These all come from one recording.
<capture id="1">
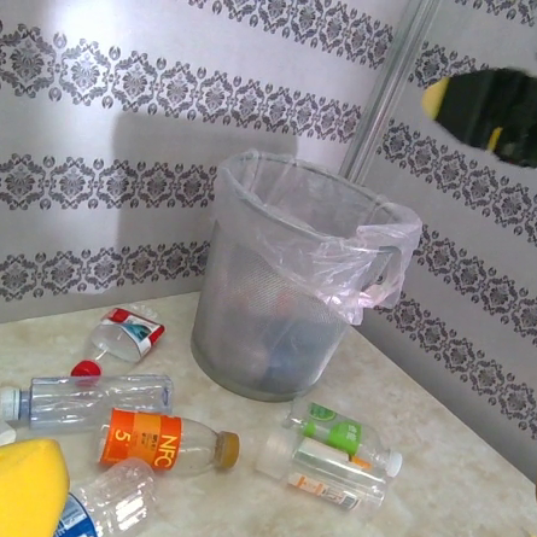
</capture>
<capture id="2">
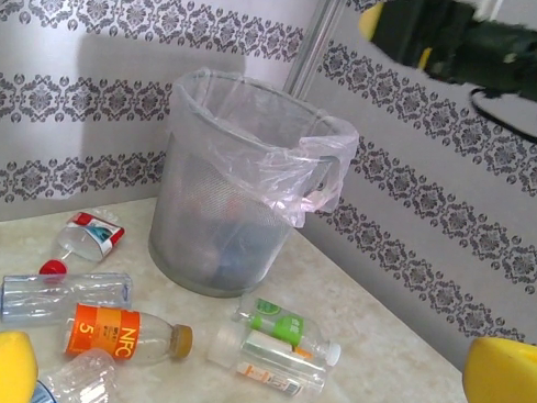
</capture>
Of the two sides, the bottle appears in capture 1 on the left.
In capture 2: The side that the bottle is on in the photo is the left.
